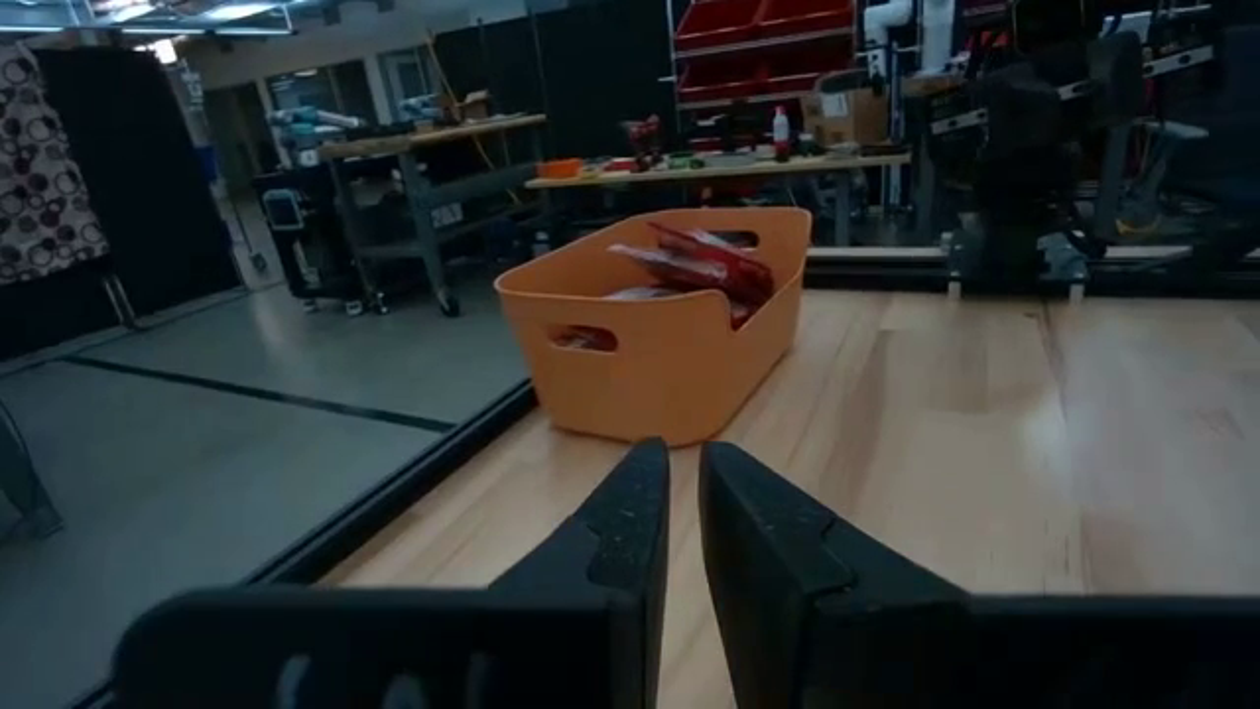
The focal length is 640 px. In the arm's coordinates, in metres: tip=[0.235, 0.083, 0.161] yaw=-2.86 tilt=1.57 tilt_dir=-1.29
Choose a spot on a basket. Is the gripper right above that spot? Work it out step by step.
Basket: at (666, 386)
Going straight down, the gripper lands: below the image
Offset right in the image ≈ 0.001 m
Offset up in the image ≈ 0.309 m
Image right, in the arm's axes = (cos(yaw), sin(yaw)) = (cos(-2.86), sin(-2.86)) = (-0.961, -0.278)
Image up, in the arm's axes = (-sin(yaw), cos(yaw)) = (0.278, -0.961)
Move = offset right · image right + offset up · image up = 0.001 · (-0.961, -0.278) + 0.309 · (0.278, -0.961) = (0.085, -0.297) m
Target = tip + move = (0.235, 0.083) + (0.085, -0.297) = (0.320, -0.214) m
Length of the move = √(0.085² + (-0.297)²) = 0.309 m
Lined up (within 0.02 m)? 0.309 ≥ 0.02, so no
